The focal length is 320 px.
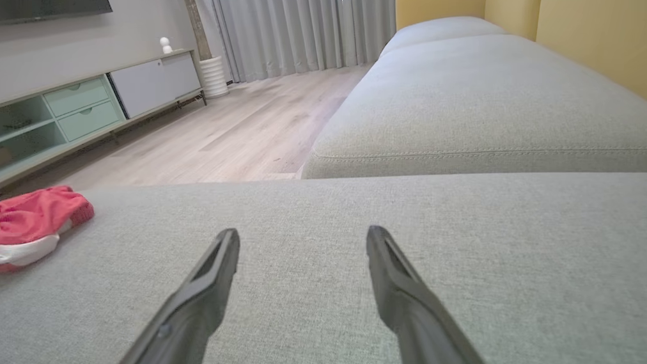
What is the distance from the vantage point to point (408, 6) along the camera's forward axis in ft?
8.015

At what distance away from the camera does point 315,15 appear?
3383 millimetres

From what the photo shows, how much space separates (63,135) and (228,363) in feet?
7.180

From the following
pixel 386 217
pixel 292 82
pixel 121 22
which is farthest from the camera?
pixel 292 82

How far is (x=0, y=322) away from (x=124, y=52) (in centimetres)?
290.2

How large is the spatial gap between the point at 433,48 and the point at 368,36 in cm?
243.4

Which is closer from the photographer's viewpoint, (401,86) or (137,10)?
(401,86)

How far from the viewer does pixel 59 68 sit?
6.621ft

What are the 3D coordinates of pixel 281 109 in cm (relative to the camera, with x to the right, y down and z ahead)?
(-30.0, -51.0, 228.4)

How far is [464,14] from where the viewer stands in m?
2.303

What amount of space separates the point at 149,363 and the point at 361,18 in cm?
365.0

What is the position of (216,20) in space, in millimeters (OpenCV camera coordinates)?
(-1205, -1812, 3612)

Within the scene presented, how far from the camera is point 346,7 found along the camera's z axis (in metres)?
3.287

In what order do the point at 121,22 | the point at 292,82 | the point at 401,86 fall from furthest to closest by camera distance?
the point at 292,82
the point at 121,22
the point at 401,86

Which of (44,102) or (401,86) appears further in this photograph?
(44,102)

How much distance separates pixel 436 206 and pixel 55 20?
277.4cm

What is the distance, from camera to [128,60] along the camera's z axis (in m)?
2.524

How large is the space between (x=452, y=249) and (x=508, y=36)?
3.989 feet

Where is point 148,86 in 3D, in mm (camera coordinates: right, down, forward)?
(-1295, -712, 2304)

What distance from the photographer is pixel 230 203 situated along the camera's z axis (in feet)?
1.105

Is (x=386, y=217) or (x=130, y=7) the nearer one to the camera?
(x=386, y=217)

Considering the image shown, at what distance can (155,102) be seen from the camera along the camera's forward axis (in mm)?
2358

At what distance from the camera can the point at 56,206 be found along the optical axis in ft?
1.027
